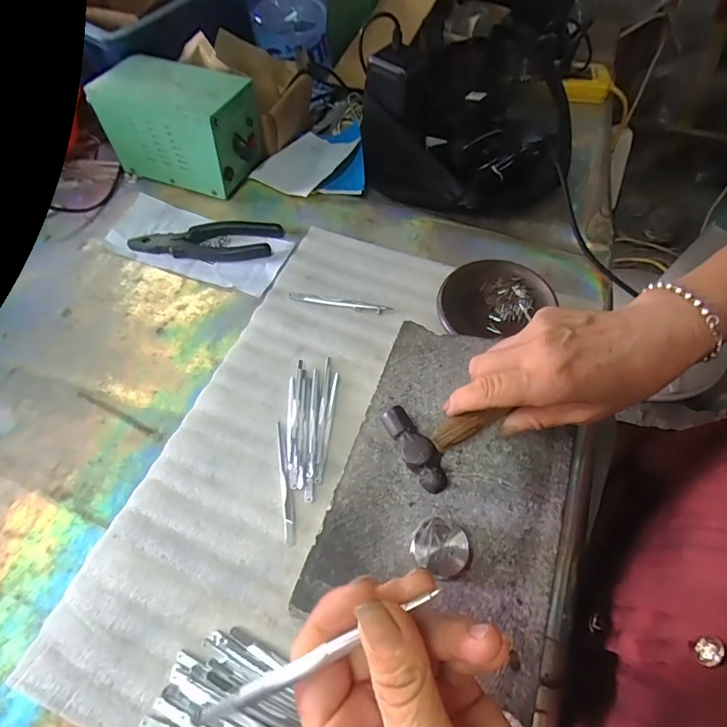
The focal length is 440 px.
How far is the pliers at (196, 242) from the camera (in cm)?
49.0
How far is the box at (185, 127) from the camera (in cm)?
51.7
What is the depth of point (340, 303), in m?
0.448
